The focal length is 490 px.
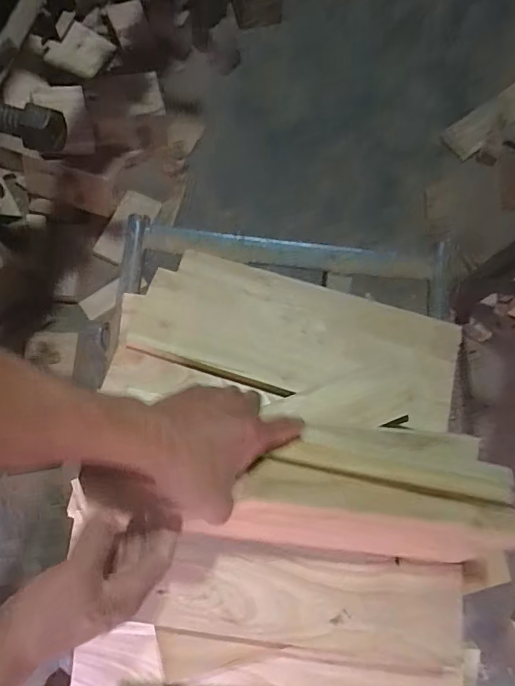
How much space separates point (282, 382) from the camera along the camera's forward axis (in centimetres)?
59.9

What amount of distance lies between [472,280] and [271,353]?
689 millimetres

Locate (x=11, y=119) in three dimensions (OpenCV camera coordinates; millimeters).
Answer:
(-249, -225, 503)

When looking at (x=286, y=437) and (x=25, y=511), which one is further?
(x=25, y=511)

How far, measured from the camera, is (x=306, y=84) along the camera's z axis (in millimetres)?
1401

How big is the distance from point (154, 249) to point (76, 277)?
56.2 cm

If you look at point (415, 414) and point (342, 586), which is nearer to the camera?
point (342, 586)

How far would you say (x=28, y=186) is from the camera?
47.35 inches

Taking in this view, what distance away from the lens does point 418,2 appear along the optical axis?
1.421 meters

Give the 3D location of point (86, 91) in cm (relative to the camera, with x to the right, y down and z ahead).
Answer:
(-41.0, -59.8, 119.6)

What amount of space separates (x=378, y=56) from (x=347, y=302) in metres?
1.058

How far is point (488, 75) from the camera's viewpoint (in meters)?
1.450

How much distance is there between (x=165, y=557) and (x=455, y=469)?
0.305 metres

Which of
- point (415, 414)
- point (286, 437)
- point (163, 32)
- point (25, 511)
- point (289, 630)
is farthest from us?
point (163, 32)

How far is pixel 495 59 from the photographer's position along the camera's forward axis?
4.751 feet

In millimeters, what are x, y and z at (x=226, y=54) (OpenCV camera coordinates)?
(-90, -816, 1444)

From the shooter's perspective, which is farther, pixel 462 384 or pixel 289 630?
pixel 462 384

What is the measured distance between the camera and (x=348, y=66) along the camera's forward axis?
1.415 meters

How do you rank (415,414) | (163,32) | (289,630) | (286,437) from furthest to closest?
(163,32) > (415,414) > (289,630) > (286,437)

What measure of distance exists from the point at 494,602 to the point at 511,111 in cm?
125.5

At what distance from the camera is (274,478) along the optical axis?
41.9 cm

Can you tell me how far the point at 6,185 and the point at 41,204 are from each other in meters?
0.092

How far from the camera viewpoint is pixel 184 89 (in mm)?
1426
